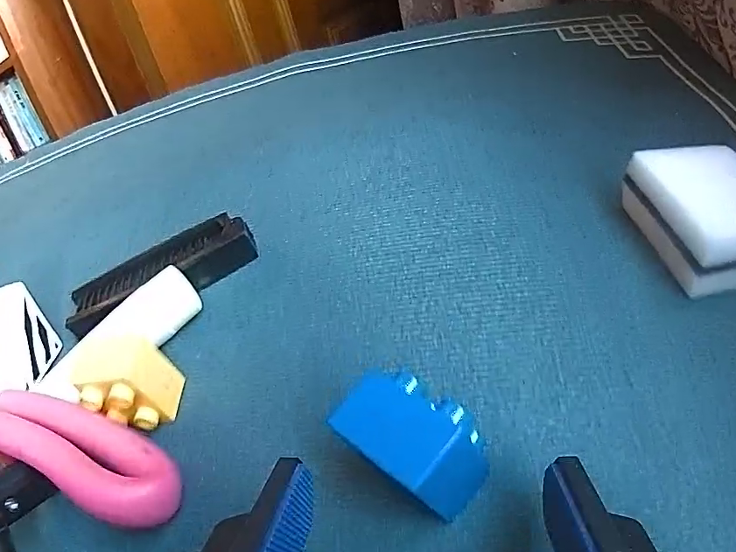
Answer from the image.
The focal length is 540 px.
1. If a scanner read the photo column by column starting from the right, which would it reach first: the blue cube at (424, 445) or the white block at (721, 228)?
the white block
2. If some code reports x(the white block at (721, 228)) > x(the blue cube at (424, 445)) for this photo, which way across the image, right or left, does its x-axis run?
right
